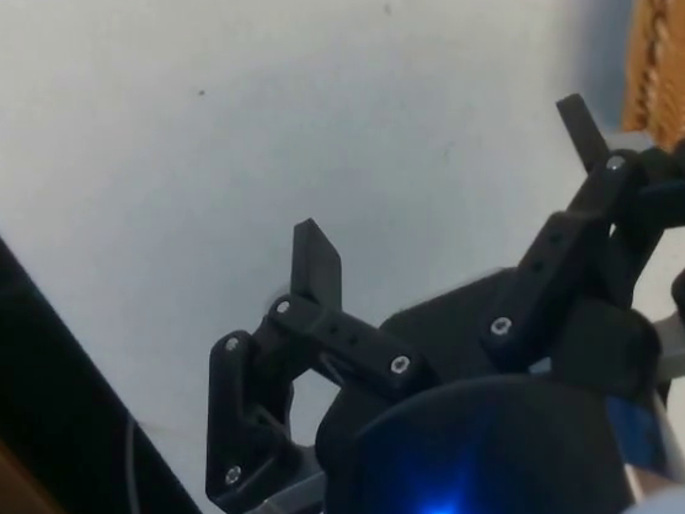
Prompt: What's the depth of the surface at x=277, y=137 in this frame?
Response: 42.8 centimetres

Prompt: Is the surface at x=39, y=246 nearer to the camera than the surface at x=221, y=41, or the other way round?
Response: the surface at x=221, y=41

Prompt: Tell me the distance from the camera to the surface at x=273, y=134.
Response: 42.7 centimetres

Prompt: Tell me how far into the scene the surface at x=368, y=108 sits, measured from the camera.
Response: 40.8 centimetres

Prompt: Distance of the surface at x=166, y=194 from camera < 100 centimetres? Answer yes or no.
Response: yes

